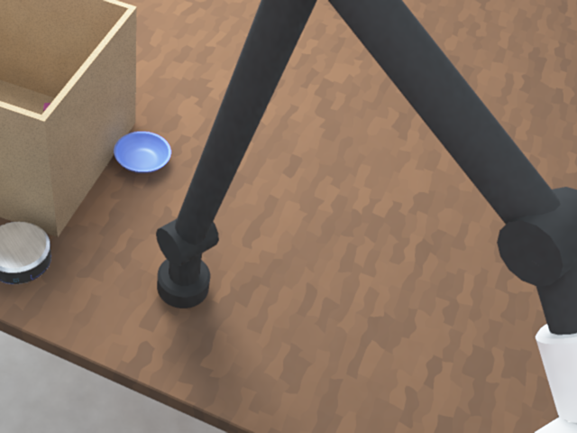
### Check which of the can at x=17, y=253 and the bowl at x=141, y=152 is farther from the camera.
The bowl is farther.

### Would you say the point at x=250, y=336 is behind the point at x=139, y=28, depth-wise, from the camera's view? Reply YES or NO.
NO

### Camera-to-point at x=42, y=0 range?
1101 millimetres or so.

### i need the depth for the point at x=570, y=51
Its depth is about 1558 millimetres.

